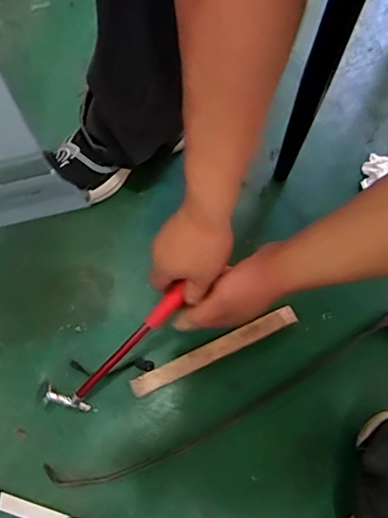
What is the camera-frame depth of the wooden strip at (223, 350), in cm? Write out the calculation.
Edge pixels: (131, 391), (293, 312)
Actual size parallel to the image plane ≈ 28.8 cm
Size in the image = √((293 − 131)² + (391 − 312)²) = 180 px
Focal length ≈ 460 px
Depth = focal length × actual size ÷ size in the image = 460 × 28.8 ÷ 180 = 73.6 cm
